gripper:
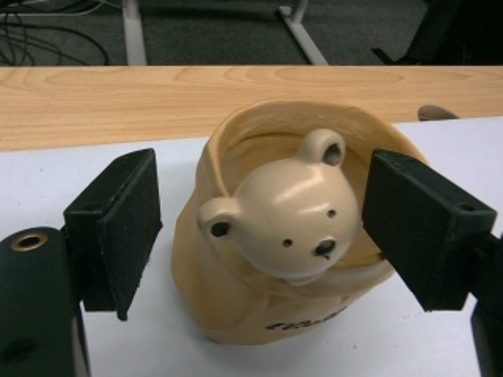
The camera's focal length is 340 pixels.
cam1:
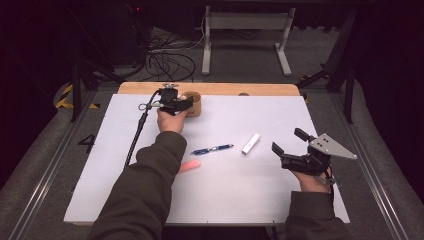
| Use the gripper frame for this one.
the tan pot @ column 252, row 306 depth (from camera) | 0.106 m. |
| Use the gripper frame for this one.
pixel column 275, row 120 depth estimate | 0.125 m. |
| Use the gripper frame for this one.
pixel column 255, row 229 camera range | 0.069 m. |
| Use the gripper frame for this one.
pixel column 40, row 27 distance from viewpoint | 1.276 m. |
